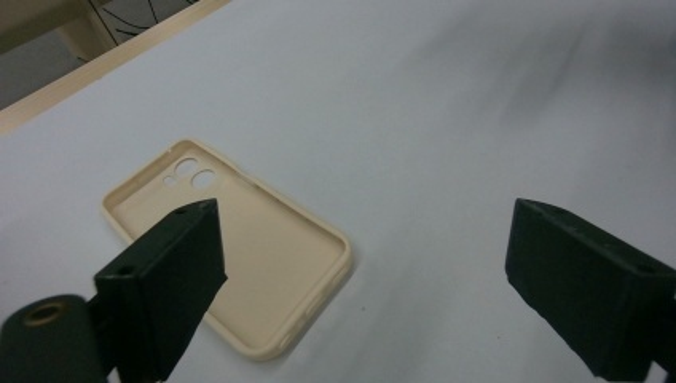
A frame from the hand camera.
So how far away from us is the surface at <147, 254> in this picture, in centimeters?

about 6.9 centimetres

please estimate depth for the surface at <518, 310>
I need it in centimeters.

about 17.5 centimetres

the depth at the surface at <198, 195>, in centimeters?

about 24.5 centimetres

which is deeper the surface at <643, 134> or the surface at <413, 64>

the surface at <413, 64>

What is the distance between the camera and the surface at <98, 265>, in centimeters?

about 21.6 centimetres

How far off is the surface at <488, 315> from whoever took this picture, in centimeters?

about 17.5 centimetres

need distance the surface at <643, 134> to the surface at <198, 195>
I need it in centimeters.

about 31.6 centimetres

